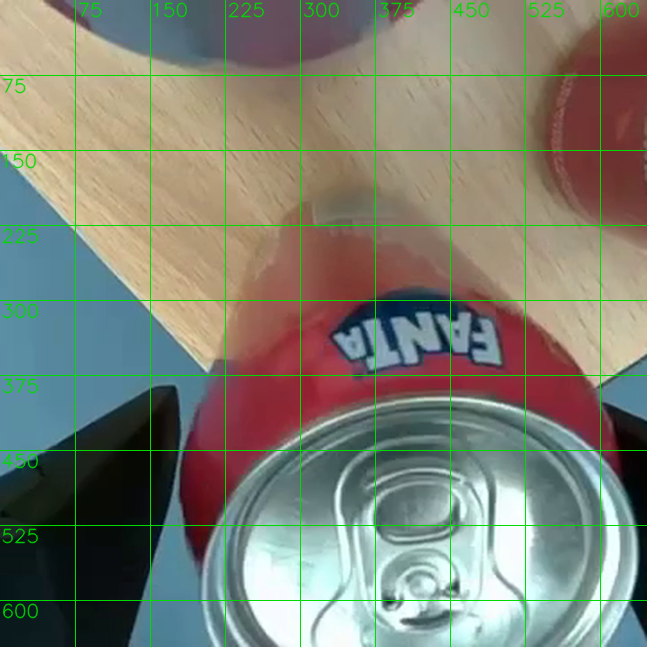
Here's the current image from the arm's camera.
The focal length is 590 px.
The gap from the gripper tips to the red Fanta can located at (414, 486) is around 4 centimeters.
